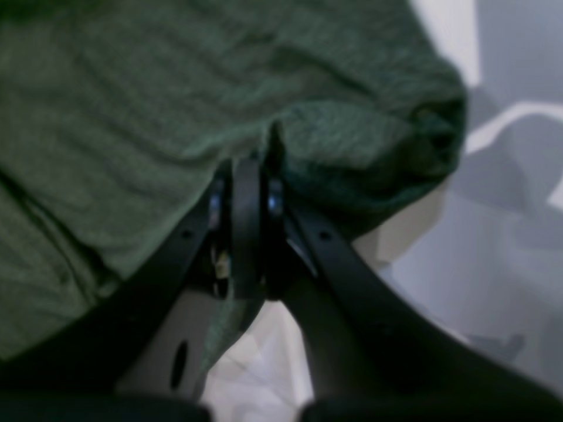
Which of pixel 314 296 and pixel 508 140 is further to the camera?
pixel 508 140

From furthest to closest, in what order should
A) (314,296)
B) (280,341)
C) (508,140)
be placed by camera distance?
(280,341)
(508,140)
(314,296)

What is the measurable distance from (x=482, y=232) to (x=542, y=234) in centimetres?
1.8

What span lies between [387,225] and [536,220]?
0.05 metres

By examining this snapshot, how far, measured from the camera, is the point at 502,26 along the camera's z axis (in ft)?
0.31

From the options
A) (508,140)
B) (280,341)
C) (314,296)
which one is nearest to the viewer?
(314,296)

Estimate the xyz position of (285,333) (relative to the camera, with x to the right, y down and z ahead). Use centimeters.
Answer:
(0.2, 6.9, 18.2)

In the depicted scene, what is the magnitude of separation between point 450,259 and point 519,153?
0.150ft

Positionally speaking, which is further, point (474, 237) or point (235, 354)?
point (235, 354)

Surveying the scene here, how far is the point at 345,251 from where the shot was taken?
0.08 meters

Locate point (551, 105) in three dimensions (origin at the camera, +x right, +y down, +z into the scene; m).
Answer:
(0.079, -0.031, 0.101)

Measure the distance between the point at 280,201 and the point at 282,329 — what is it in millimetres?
113

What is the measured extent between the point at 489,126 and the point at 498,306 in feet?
0.25

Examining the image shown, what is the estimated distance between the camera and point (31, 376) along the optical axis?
0.04m

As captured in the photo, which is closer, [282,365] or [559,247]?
[559,247]

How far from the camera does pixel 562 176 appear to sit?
0.11 metres

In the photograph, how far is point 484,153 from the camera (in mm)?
112

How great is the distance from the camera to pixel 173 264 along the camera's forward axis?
7.0 cm

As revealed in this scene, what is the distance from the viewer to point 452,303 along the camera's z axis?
0.14 m

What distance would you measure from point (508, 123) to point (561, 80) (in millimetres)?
16

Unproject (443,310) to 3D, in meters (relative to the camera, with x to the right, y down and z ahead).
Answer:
(0.070, 0.043, 0.146)

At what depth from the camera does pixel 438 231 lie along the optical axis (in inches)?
5.10

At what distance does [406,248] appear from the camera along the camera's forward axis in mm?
137
